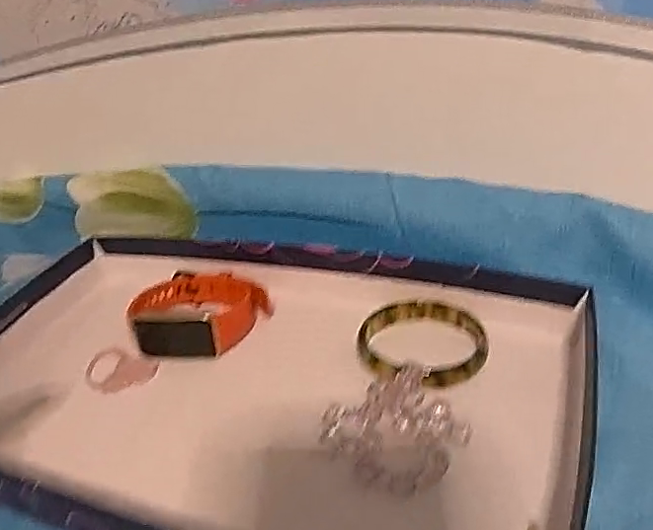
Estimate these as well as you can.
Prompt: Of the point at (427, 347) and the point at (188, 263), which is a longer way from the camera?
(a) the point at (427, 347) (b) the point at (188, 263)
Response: b

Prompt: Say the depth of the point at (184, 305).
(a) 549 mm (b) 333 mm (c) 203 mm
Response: b

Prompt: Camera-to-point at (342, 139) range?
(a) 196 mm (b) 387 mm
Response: b

